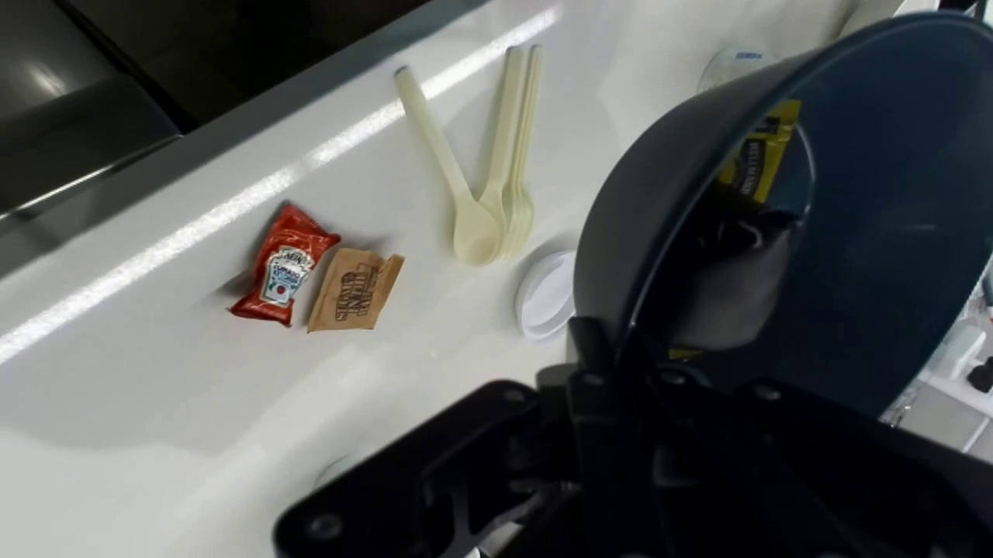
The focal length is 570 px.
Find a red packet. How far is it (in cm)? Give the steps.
Location: (298, 241)
Edge pixels: (255, 318), (313, 221)
Size in the image = sqrt((313 - 255)^2 + (318 - 221)^2) = 113 px
Actual size: about 6.3 cm
Depth = focal length * actual size / size in the image = 570 * 6.3 / 113 = 31.8 cm
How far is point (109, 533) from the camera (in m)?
0.337
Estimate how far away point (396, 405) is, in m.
0.451
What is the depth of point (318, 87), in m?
0.301
